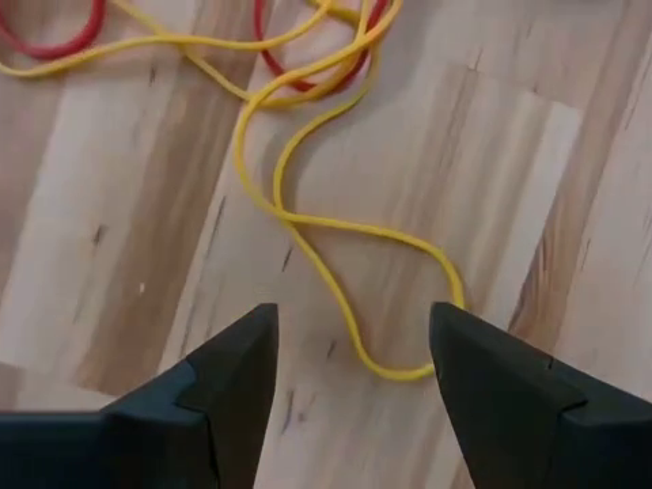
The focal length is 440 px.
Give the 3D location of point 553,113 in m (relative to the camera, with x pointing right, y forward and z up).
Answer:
(0.061, 0.119, 0.035)

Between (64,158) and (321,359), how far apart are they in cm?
8.5

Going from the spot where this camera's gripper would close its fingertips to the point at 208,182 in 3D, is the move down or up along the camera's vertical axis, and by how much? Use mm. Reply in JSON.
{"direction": "up", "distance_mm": 36}

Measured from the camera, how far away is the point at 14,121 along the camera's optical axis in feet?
0.358

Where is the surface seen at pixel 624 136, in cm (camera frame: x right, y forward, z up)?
(8.1, 12.1, 2.9)

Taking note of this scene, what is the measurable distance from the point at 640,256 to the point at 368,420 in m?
0.089

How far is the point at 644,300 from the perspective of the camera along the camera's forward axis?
4.89 inches

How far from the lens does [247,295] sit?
0.116m

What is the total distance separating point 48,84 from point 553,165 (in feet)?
0.437

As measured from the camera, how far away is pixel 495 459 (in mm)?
76

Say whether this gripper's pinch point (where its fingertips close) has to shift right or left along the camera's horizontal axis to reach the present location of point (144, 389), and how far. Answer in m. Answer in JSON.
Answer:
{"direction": "left", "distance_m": 0.035}

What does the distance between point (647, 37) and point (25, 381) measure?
0.623 feet

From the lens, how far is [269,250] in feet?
0.380

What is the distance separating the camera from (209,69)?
11.0 centimetres

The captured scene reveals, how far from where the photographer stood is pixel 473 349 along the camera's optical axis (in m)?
0.083

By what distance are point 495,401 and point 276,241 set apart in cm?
6.4

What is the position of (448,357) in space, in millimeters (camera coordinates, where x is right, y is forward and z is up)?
(26, 94, -24)

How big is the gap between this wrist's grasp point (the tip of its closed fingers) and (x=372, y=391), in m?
0.024

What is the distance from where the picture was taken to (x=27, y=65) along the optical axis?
10.8 centimetres

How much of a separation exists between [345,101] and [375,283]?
0.048m

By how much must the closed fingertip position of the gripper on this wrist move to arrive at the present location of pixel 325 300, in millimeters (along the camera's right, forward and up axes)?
(-9, 8, 5)

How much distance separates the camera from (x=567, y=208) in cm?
12.1
